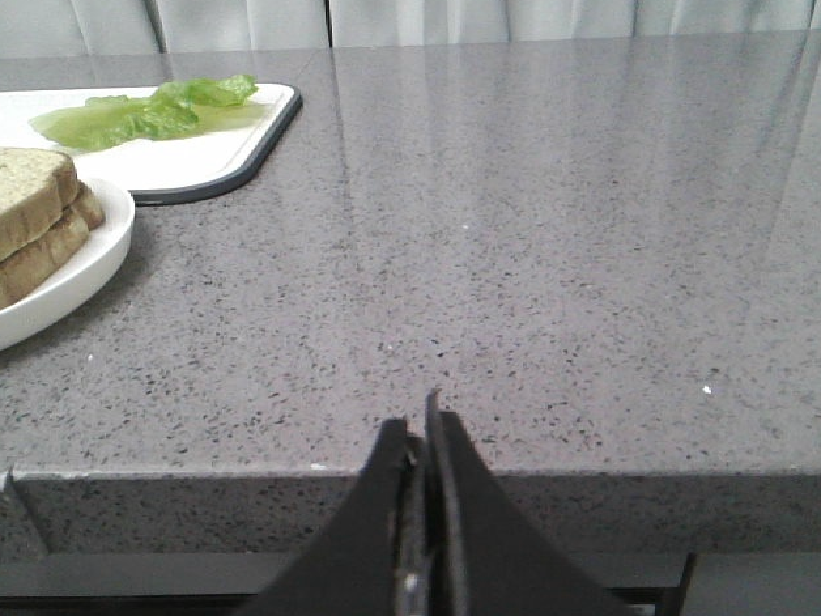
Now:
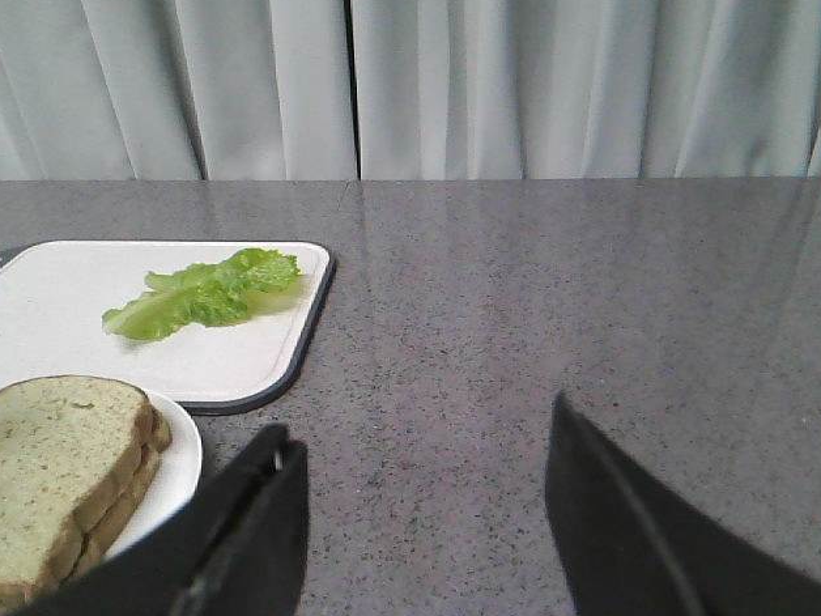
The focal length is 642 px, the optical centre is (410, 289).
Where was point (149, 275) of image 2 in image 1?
[90, 98]
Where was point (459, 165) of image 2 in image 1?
[439, 32]
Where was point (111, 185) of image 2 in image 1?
[61, 59]
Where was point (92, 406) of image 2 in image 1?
[4, 166]
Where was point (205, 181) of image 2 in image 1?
[164, 53]
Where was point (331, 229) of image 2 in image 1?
[298, 79]
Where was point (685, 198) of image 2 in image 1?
[682, 47]
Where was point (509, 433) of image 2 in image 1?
[494, 206]
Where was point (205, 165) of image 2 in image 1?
[165, 40]
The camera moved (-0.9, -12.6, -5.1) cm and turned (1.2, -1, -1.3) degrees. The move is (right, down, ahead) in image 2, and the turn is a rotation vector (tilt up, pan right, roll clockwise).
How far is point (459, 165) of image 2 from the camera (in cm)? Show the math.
Match in image 1: (439, 32)
Lens distortion: small
Without the rotation = (439, 32) rotated by (-1.2, 1, 1.3) degrees = (456, 48)
Parallax in y = 48 - 165 = -117 px
Pixels from centre = 48 - 289 = -241 px
Depth = (focal length * move down - pixels from centre * move ahead) / parallax = (642 * (-12.6) - (-241) * (-5.1)) / (-117) = (-8089.2 - 1229.1) / (-117) = -9318.3 / (-117) = 79.6 cm
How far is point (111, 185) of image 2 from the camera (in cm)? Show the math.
Match in image 1: (61, 59)
Lens distortion: small
Without the rotation = (61, 59) rotated by (-1.2, 1, 1.3) degrees = (83, 69)
Parallax in y = 69 - 185 = -116 px
Pixels from centre = 69 - 289 = -220 px
Depth = (focal length * move down - pixels from centre * move ahead) / parallax = (642 * (-12.6) - (-220) * (-5.1)) / (-116) = (-8089.2 - 1122) / (-116) = -9211.2 / (-116) = 79.4 cm
